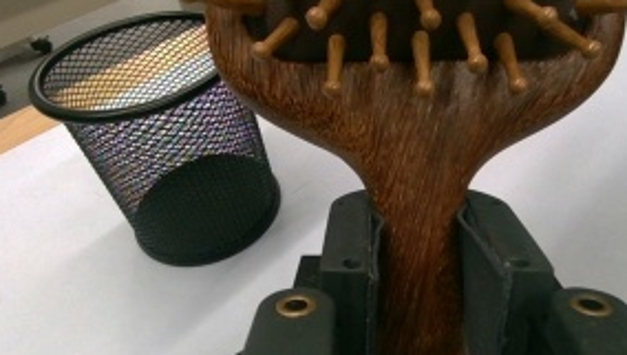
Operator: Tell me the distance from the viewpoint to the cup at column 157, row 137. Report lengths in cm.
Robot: The cup at column 157, row 137 sits about 20.1 centimeters away.
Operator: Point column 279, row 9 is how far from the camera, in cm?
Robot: Depth: 8.4 centimeters.
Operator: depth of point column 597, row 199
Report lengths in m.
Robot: I'd say 0.238 meters.
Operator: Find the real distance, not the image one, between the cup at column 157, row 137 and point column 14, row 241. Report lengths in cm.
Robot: It's about 15.2 centimeters.
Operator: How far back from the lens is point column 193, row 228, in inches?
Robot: The camera is 9.4 inches from point column 193, row 228.
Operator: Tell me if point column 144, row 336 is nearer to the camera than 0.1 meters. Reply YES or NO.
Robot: NO
